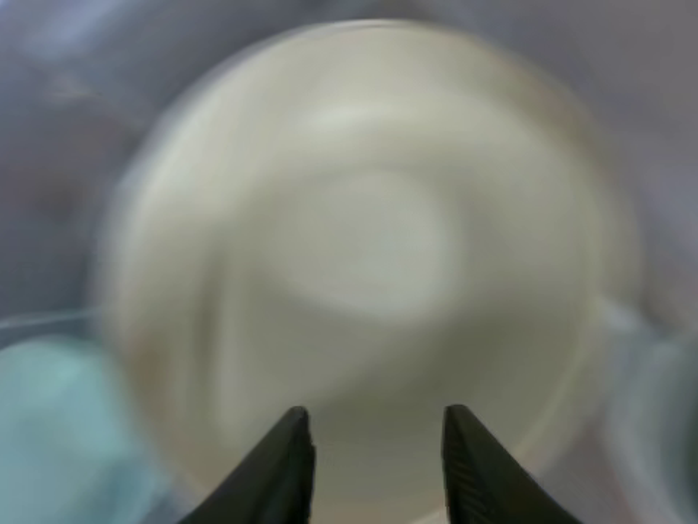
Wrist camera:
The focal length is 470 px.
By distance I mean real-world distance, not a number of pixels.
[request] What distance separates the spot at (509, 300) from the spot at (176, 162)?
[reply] Roughly 0.158 metres.
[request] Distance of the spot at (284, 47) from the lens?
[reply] Maybe 0.211 metres.
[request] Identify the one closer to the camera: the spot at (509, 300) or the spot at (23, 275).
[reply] It's the spot at (509, 300).
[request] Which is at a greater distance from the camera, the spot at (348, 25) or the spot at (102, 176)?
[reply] Looks like the spot at (102, 176).
